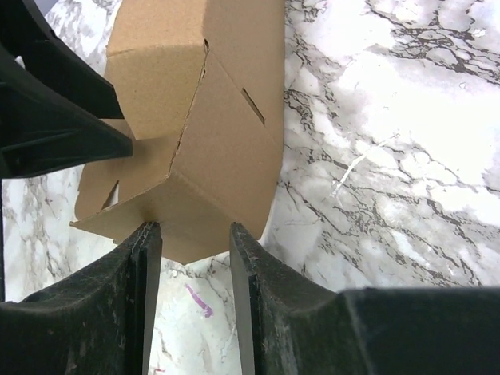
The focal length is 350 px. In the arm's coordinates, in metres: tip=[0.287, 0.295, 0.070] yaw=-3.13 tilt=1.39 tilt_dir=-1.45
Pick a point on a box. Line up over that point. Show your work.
Box: at (196, 67)
Going straight down, the gripper lands at: (194, 229)
Offset right in the picture ≈ 0.026 m
Offset up in the picture ≈ 0.050 m
Picture right, in the arm's axes = (cos(yaw), sin(yaw)) = (cos(-3.13), sin(-3.13)) = (-1.000, -0.012)
Picture up, in the arm's axes = (-sin(yaw), cos(yaw)) = (0.012, -1.000)
Move = offset right × picture right + offset up × picture up = 0.026 × (-1.000, -0.012) + 0.050 × (0.012, -1.000) = (-0.025, -0.050) m
Target = tip + move = (0.287, 0.295) + (-0.025, -0.050) = (0.262, 0.245) m
Length of the move = √((-0.025)² + (-0.050)²) = 0.056 m
Lined up before the move (within 0.02 m)? 0.056 ≥ 0.02, so no
